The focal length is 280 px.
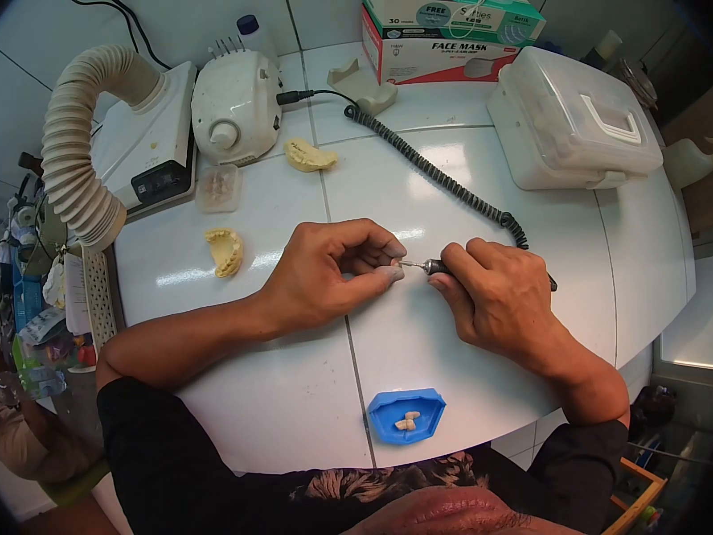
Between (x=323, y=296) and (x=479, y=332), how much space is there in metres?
0.142

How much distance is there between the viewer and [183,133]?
0.842ft

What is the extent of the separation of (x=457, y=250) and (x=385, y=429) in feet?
0.681

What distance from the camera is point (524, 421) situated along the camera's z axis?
272 millimetres

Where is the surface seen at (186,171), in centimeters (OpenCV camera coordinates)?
(-20.2, -11.3, 26.6)

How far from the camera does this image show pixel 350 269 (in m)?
0.274

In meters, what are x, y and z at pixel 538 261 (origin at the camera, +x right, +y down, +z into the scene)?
(0.174, -0.004, 0.219)

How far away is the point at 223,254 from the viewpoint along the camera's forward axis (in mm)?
285

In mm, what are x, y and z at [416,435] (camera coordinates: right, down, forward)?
(70, 193, 267)

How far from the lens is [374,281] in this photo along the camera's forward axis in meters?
0.238

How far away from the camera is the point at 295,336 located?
28.1cm

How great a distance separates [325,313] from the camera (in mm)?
224

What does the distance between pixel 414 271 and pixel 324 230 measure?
11.7 cm

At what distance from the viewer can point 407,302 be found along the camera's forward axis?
0.285 metres

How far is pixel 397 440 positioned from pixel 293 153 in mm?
344

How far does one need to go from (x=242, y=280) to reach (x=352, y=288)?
138 mm

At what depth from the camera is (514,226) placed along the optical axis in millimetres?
279
